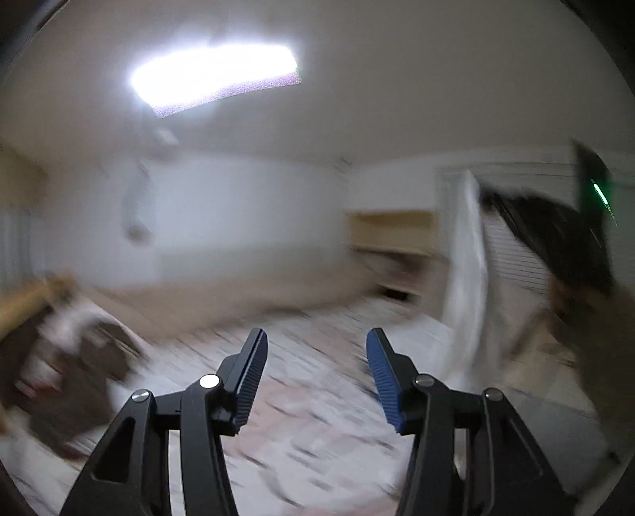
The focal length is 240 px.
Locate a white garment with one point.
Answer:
(468,278)

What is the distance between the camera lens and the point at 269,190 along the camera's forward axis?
1517 mm

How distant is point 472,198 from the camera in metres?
0.200

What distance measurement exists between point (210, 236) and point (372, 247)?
112.9 cm

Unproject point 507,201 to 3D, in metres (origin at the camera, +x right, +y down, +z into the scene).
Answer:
(0.182, -0.067, 0.170)

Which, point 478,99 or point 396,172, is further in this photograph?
point 396,172

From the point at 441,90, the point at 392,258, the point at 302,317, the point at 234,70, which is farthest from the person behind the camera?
the point at 392,258

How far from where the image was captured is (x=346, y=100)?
780 mm

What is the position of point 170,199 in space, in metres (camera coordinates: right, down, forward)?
(-0.819, -0.413, 1.167)

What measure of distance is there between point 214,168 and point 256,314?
89.8cm

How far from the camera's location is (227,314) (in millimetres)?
1151

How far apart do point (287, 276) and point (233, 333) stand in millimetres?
533

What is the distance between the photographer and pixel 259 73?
1.872ft

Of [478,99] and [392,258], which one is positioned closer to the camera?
[478,99]

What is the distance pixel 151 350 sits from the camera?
2.798 ft

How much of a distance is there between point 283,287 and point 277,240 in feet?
1.281

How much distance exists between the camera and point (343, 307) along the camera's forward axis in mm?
1496

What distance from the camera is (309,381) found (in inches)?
29.81
